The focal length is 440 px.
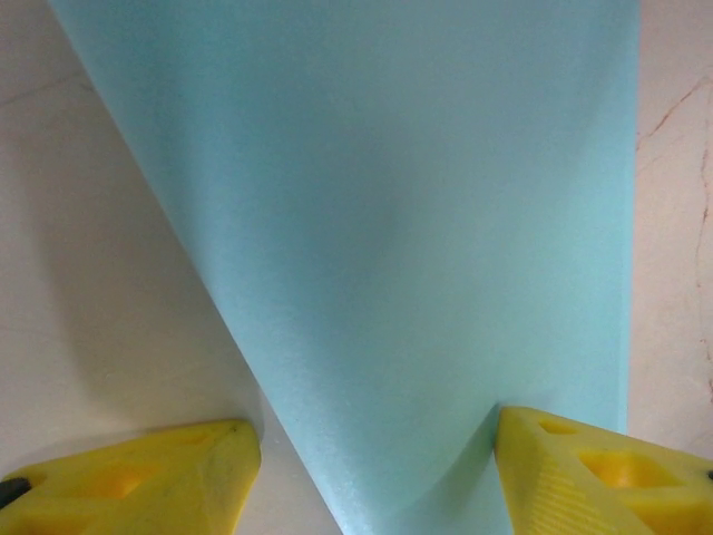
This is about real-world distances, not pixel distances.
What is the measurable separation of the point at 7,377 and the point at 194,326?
0.029 meters

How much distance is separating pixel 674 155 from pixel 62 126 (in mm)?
118

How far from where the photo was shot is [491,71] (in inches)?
2.94

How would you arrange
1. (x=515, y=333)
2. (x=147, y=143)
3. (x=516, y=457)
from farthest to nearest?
1. (x=515, y=333)
2. (x=516, y=457)
3. (x=147, y=143)

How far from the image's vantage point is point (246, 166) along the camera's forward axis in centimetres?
6.8

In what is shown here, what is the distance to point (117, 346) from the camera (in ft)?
0.237

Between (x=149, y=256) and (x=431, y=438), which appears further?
(x=431, y=438)

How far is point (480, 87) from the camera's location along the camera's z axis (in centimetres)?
7.5

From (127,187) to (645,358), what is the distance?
14.0 cm

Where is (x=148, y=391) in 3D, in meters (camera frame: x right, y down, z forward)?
(-0.037, 0.022, 0.078)

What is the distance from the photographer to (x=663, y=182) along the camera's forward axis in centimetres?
10.0

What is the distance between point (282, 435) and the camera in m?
0.093

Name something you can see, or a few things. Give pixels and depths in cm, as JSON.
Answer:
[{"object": "sheet", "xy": [423, 223], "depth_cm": 8.2}]

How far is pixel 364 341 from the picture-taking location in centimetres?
8.8

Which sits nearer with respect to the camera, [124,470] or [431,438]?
[124,470]

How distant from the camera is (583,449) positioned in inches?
2.75

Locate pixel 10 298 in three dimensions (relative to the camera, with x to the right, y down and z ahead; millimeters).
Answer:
(-51, 5, 64)
